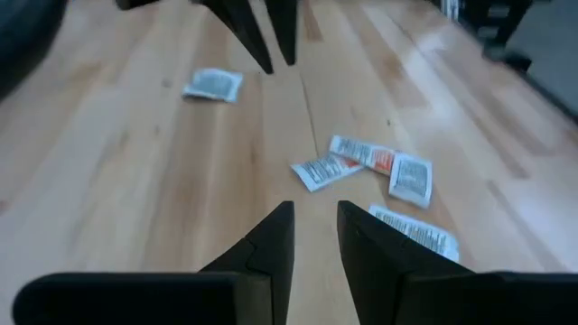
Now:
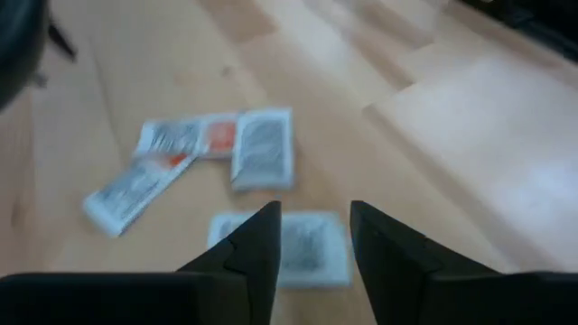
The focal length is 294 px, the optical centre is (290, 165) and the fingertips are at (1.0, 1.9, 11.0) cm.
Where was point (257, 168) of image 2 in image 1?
[409, 188]
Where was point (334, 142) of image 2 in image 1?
[460, 193]
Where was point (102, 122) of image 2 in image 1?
[306, 124]
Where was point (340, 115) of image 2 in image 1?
[468, 179]
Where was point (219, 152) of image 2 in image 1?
[381, 169]
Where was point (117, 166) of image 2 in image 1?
[314, 154]
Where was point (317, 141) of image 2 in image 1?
[448, 188]
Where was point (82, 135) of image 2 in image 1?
[294, 128]
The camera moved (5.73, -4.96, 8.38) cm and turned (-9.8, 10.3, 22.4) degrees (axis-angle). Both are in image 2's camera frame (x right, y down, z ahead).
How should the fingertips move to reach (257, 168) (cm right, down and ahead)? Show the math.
In image 1: (409, 188)
Lens distortion: small
With the camera's turn undone = (409, 188) rotated by (9.8, -10.3, -22.4) degrees = (344, 104)
Parallax in x = 344 - 257 = 87 px
Pixels from centre = 344 - 290 = 54 px
Depth = (focal length * move right - pixels from centre * move ahead) / parallax = (294 * 5.73 - 54 * 8.38) / 87 = (1684.62 - 452.52) / 87 = 1232.1 / 87 = 14.2 cm
Right of the camera = (x - centre x) * depth / focal length = (257 - 290) * 14.2 / 294 = -1.6 cm
Down from the camera = (y - centre y) * depth / focal length = (168 - 165) * 14.2 / 294 = 0.1 cm
Offset = (right, down, depth) - fingertips = (-1.6, 0.1, 14.2) - (1.0, 1.9, 11.0) = (-2.6, -1.8, 3.2) cm
Between the fingers? no
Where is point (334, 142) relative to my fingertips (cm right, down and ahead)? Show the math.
In image 1: (460, 193)
Lens distortion: small
With the camera's turn undone = (460, 193) rotated by (9.8, -10.3, -22.4) degrees = (387, 91)
Parallax in x = 387 - 334 = 53 px
Pixels from centre = 387 - 290 = 97 px
Depth = (focal length * move right - pixels from centre * move ahead) / parallax = (294 * 5.73 - 97 * 8.38) / 53 = (1684.62 - 812.86) / 53 = 871.76 / 53 = 16.4 cm
Right of the camera = (x - centre x) * depth / focal length = (334 - 290) * 16.4 / 294 = 2.5 cm
Down from the camera = (y - centre y) * depth / focal length = (142 - 165) * 16.4 / 294 = -1.3 cm
Offset = (right, down, depth) - fingertips = (2.5, -1.3, 16.4) - (1.0, 1.9, 11.0) = (1.5, -3.2, 5.4) cm
Between the fingers? no
